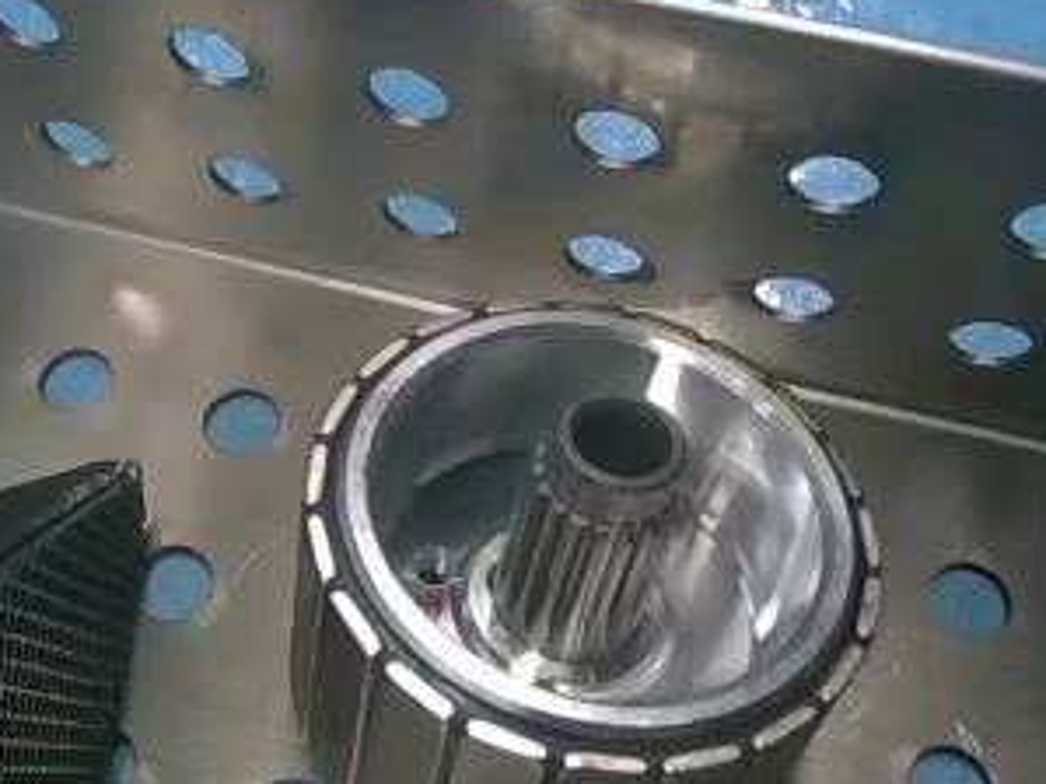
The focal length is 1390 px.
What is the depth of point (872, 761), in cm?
9.8
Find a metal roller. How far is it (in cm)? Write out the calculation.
Pixel: (589, 558)
Edges: (312, 459), (798, 751)
Apparent size = sqrt((798 - 312)^2 + (751 - 459)^2) = 567 px
Real size: about 3.3 cm
Depth = focal length * real size / apparent size = 1390 * 3.3 / 567 = 8.1 cm
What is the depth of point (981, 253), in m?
0.096
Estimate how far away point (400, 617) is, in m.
0.080
